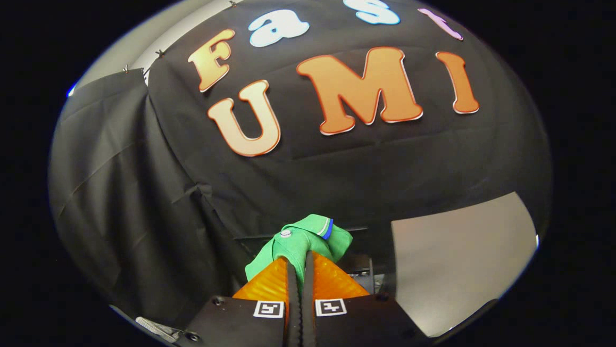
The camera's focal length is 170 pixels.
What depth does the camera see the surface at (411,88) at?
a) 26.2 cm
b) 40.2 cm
b)
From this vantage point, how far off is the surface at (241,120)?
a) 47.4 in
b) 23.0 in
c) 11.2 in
b)
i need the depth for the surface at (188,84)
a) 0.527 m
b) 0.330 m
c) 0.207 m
a)
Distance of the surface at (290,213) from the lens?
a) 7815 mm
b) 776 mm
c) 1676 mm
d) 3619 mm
b)
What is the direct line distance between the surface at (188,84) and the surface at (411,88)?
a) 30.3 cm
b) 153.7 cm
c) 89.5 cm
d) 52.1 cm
c)
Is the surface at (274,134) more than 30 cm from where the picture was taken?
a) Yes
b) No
a)
